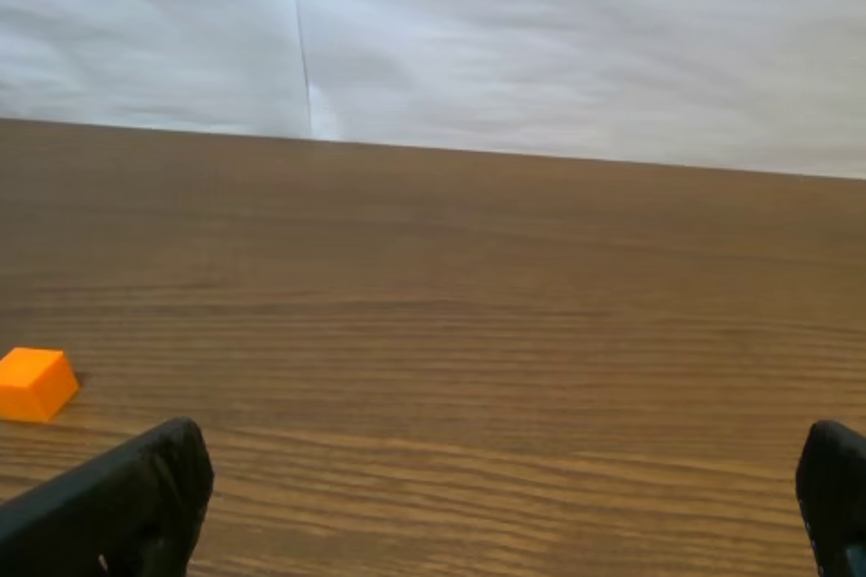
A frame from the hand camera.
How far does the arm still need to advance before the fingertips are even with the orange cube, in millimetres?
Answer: Around 158 mm to go.
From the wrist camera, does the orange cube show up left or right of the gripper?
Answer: Going by the photo, left.
